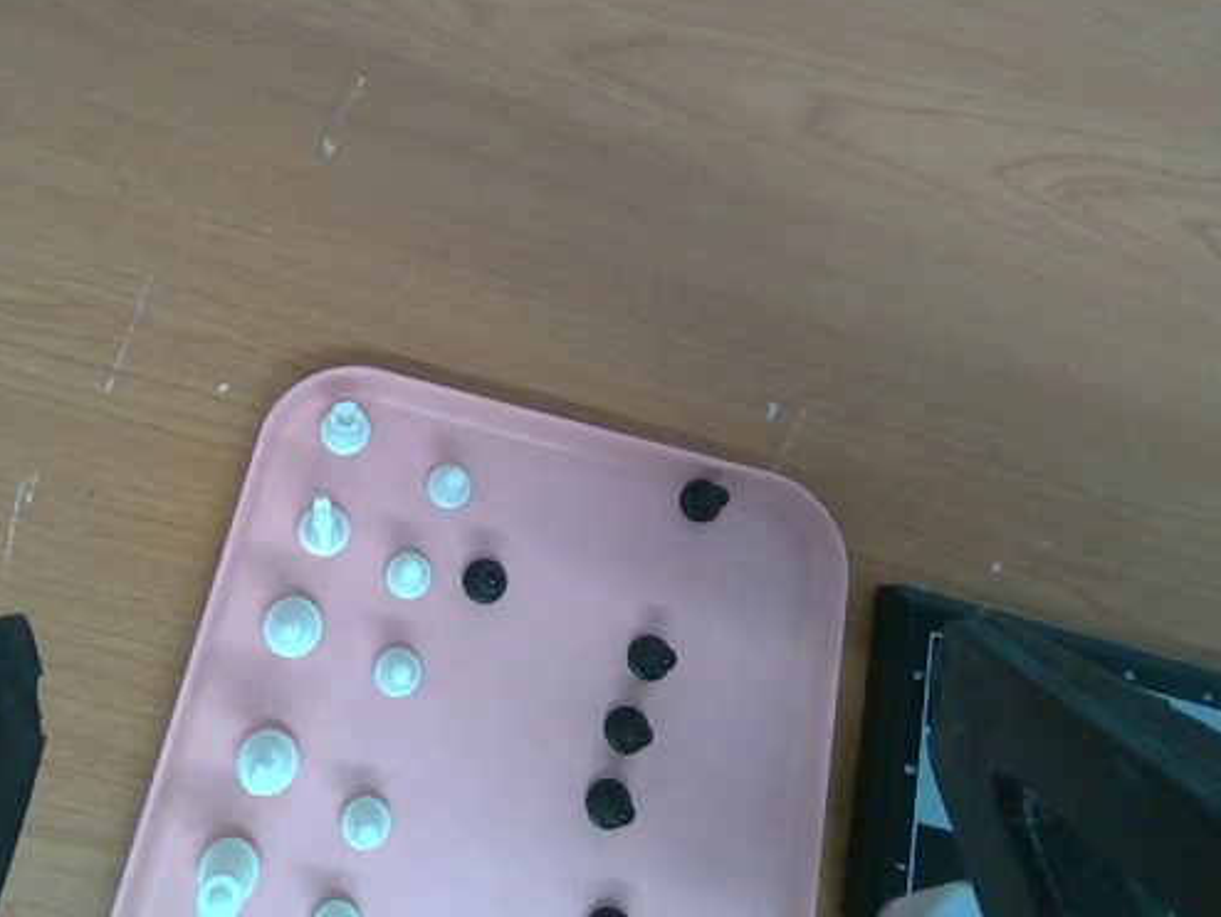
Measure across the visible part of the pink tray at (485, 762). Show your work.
Real size ≈ 22.2 cm
Opposite edges: (199, 637), (834, 703)
Size in pixels = √((834 - 199)² + (703 - 637)²) = 638 px
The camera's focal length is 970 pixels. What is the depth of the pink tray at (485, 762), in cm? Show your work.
Distance = focal length × real size / size in pixels = 970 × 22.2 / 638 = 33.8 cm
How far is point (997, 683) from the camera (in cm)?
8.3
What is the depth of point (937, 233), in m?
0.420
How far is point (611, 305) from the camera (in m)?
0.386
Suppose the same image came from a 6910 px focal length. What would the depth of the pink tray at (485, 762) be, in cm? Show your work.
Distance = focal length × real size / size in pixels = 6910 × 22.2 / 638 = 240.4 cm
